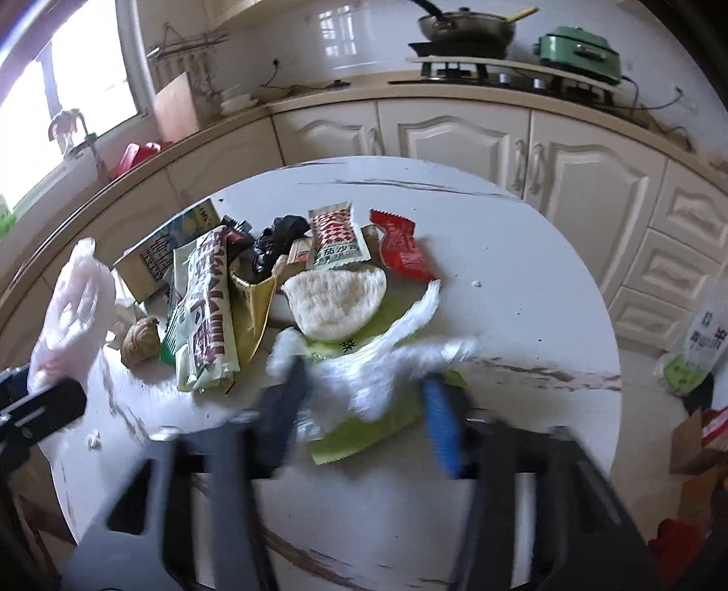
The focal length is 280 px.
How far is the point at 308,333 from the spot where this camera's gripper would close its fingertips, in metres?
0.033

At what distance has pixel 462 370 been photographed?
0.134m

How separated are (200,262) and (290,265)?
7.3cm

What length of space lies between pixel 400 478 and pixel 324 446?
0.118 feet

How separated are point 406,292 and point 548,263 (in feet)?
0.372

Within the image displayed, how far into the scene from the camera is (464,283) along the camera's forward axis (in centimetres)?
17.7

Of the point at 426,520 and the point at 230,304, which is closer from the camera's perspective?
the point at 426,520

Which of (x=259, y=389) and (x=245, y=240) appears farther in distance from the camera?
(x=245, y=240)

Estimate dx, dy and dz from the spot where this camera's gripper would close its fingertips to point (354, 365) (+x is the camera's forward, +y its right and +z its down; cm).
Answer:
(-2.0, -0.4, -0.8)

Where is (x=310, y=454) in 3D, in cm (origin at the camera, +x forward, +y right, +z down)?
(11.5, -2.5, 7.6)

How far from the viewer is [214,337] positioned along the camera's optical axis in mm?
138

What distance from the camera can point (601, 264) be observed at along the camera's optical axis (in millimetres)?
610

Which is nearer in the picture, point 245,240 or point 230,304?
point 230,304

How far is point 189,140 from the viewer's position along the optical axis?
1.933 feet

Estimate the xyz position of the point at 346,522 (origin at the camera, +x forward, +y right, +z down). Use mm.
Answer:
(89, -7, 97)

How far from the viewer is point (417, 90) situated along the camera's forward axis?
557 mm

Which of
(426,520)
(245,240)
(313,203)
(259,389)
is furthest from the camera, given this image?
(313,203)

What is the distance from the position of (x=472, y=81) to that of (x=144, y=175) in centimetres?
90.5

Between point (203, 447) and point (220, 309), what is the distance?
0.106 metres

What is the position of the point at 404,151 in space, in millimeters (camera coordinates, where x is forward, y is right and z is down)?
(704, 117, -393)

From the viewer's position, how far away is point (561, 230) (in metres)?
0.628

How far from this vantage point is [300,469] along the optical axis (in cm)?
10.9

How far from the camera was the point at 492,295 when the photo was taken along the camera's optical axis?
16.6cm

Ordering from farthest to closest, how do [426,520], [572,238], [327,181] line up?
[572,238] → [327,181] → [426,520]

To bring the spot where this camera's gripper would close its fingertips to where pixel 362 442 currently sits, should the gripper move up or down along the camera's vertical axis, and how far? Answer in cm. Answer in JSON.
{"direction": "down", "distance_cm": 2.6}

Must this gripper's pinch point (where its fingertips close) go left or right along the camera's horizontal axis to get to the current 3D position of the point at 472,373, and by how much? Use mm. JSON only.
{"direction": "right", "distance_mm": 55}

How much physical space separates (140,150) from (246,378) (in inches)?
36.46
